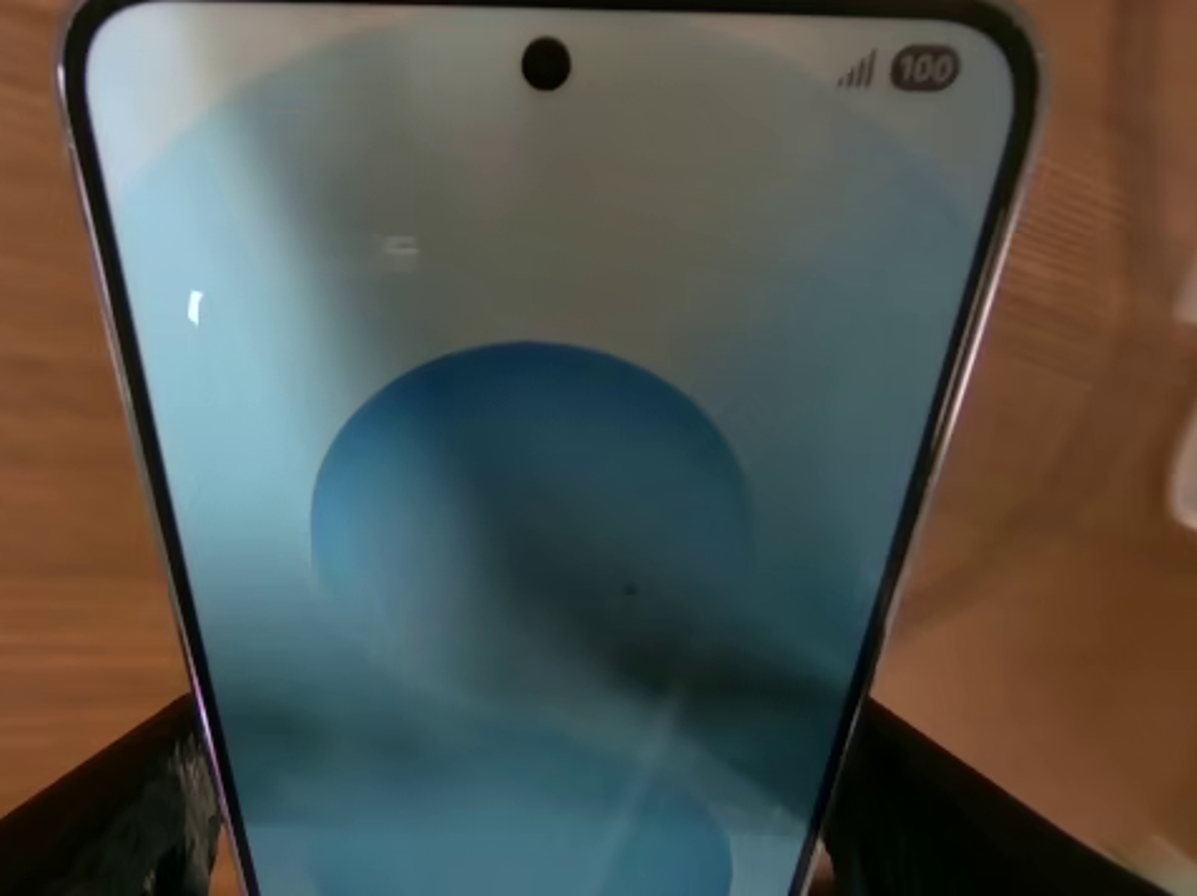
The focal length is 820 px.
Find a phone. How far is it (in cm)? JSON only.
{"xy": [548, 252], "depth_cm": 6.3}
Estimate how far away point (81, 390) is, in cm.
16.9
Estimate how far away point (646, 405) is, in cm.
6.8
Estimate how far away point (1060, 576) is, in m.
0.357
